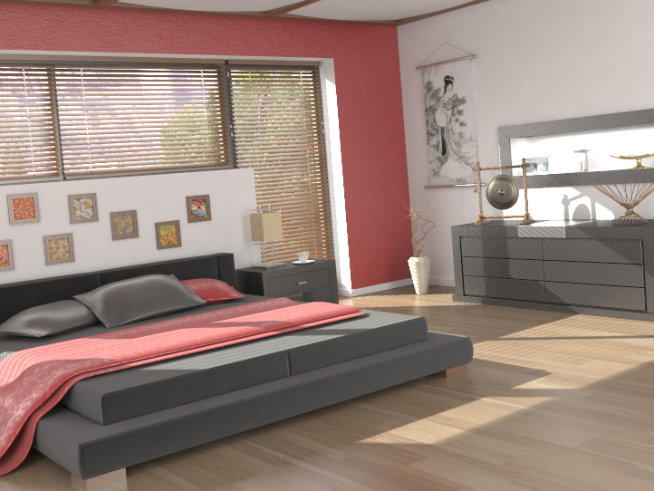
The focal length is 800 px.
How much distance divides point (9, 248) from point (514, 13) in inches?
166

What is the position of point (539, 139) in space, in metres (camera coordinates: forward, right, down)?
(6.69, 1.75, -0.88)

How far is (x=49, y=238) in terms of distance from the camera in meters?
5.32

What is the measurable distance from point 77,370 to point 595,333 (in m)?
3.13

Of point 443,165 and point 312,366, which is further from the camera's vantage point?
point 443,165

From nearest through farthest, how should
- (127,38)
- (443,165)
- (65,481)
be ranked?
(65,481), (127,38), (443,165)

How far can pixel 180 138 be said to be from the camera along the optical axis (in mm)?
6253

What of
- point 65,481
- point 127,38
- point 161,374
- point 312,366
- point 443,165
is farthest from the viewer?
point 443,165

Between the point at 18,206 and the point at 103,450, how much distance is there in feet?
8.78

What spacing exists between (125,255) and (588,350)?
124 inches

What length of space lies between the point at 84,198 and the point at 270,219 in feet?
4.58

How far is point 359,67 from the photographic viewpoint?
7.16m

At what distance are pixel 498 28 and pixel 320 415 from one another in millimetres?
4062

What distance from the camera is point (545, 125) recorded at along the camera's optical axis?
6313mm

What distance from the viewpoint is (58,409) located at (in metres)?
3.46

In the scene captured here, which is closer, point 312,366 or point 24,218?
point 312,366

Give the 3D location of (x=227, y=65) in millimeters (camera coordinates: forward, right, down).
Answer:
(6535, -816, -1479)

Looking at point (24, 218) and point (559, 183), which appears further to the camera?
point (559, 183)

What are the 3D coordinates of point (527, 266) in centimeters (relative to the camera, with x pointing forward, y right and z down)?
(595, 146, 15)

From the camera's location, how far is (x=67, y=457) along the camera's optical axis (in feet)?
10.0

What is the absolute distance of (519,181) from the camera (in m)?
6.57

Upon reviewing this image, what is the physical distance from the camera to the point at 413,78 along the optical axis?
736 centimetres

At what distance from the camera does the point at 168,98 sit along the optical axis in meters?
6.18
